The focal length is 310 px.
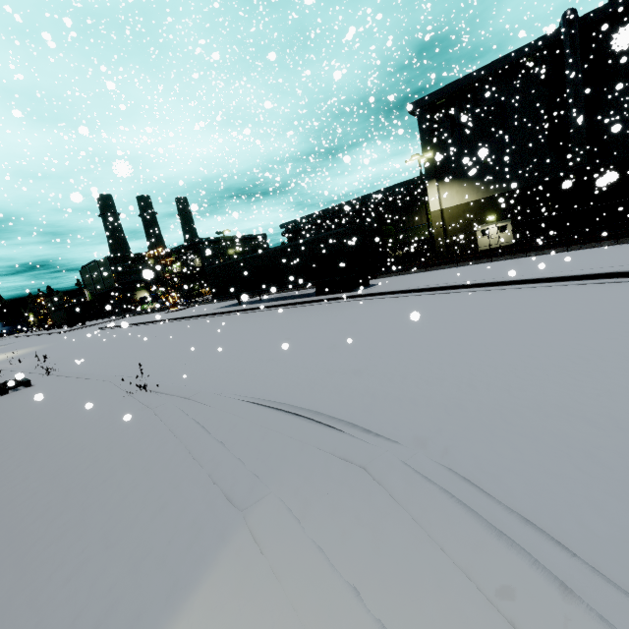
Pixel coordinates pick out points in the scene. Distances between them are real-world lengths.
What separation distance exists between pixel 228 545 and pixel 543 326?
6.94 metres

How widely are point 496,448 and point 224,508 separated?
2.71 m

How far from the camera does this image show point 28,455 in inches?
192

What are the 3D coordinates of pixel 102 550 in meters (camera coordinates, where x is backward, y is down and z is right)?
(-2.61, 1.96, -1.76)

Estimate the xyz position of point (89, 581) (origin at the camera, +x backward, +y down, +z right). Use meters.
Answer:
(-2.32, 1.97, -1.66)

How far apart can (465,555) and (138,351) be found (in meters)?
15.9

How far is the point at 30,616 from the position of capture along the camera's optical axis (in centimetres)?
215

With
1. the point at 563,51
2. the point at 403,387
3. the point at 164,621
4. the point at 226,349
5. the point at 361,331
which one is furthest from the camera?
the point at 563,51

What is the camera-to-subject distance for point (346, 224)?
4222 cm

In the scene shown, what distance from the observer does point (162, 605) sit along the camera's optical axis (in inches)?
79.7

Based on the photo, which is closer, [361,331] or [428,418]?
[428,418]

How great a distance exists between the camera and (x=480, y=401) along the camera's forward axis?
4.14m

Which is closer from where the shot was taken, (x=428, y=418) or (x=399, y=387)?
(x=428, y=418)

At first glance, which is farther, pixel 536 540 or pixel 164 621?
pixel 536 540

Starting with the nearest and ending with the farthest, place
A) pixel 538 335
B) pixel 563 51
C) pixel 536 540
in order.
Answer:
pixel 536 540, pixel 538 335, pixel 563 51

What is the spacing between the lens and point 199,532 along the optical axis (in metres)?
2.57

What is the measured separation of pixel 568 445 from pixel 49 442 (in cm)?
722

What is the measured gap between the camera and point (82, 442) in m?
4.92

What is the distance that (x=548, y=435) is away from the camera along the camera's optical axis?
127 inches

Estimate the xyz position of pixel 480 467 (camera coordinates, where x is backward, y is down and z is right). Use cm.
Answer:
(-300, 146, 158)

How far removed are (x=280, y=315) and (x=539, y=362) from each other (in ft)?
42.3

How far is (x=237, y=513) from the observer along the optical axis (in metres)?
2.69

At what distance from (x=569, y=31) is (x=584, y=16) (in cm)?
161
